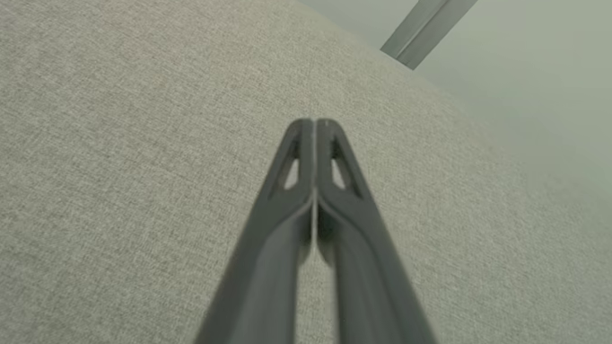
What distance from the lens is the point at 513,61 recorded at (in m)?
0.757

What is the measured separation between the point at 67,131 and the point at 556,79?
806 mm

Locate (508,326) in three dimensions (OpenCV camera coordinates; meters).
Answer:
(0.123, 0.093, 0.281)

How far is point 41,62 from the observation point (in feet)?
0.716

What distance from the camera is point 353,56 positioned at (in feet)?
1.319

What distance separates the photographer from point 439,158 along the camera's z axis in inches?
14.17

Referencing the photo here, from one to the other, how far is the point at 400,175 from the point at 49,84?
22.7cm

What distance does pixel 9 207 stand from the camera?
175 millimetres

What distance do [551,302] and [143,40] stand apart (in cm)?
32.7

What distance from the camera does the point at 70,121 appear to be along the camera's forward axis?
208mm

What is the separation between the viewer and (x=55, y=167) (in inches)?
7.58

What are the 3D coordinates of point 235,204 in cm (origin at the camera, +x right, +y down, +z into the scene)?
(-3.6, 1.6, 22.9)

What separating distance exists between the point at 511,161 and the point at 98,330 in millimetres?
398

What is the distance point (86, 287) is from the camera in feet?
0.577

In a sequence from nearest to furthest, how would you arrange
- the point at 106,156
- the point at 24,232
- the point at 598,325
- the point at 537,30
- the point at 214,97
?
the point at 24,232 < the point at 106,156 < the point at 214,97 < the point at 598,325 < the point at 537,30

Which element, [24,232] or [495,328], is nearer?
[24,232]

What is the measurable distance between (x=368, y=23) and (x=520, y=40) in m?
0.260

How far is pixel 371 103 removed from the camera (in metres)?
0.362

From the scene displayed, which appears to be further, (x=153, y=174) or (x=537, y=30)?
(x=537, y=30)

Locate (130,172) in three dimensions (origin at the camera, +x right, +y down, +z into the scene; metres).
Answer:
(-0.084, 0.000, 0.210)

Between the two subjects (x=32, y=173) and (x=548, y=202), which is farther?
(x=548, y=202)

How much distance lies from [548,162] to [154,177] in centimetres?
45.6

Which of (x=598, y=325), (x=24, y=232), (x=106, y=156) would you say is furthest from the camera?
(x=598, y=325)
